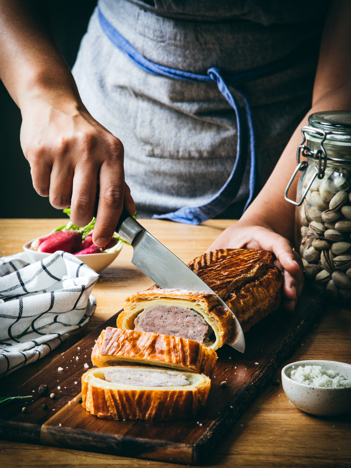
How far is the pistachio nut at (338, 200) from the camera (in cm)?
202.7
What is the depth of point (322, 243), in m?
2.145
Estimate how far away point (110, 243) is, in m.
2.688
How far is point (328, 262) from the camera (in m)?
2.168
